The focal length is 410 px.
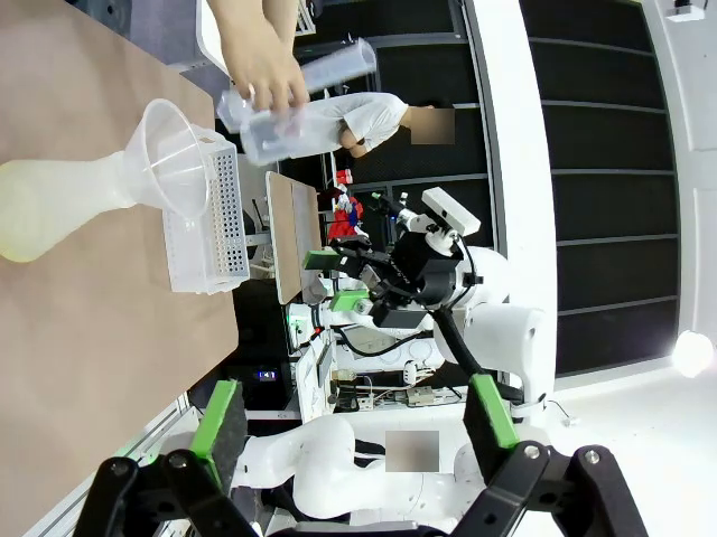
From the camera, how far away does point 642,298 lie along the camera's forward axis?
171.15 inches

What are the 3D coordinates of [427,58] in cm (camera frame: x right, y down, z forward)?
(91.4, -283.7, 472.6)

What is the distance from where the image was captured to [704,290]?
3.603 meters

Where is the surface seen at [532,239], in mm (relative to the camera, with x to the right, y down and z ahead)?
(1931, -393, 4173)

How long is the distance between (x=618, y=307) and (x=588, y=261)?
0.773m

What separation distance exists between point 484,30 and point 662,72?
2.591 metres

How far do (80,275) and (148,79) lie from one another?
365 mm

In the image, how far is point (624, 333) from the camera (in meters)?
4.433

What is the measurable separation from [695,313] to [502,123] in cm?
346.2

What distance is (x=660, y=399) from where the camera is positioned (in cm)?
353.7

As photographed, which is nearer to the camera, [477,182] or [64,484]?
[64,484]

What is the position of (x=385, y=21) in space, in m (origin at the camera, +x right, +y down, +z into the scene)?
(0.388, -3.453, 4.755)

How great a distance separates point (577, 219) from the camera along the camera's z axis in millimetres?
4302

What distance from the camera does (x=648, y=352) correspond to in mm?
4429

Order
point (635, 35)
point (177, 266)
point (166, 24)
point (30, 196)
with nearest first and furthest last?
point (30, 196) → point (177, 266) → point (166, 24) → point (635, 35)

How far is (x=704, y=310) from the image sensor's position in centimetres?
360.4

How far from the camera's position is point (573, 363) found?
4.543 metres

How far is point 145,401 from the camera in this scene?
0.518 meters

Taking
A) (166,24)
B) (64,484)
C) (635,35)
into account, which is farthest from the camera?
(635,35)

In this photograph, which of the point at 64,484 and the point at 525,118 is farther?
the point at 525,118

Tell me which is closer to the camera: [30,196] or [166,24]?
[30,196]

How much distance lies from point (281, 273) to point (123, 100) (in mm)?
1314

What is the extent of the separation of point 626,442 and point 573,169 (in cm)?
309.0
